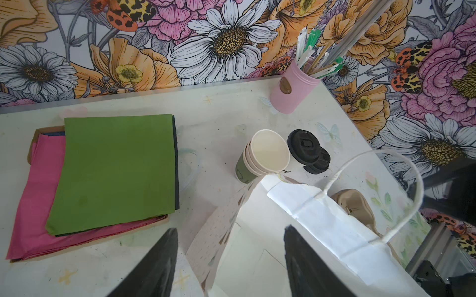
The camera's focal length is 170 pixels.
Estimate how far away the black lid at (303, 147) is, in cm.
39.5
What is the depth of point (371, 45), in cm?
67.0
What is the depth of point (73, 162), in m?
0.312
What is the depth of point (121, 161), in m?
0.330
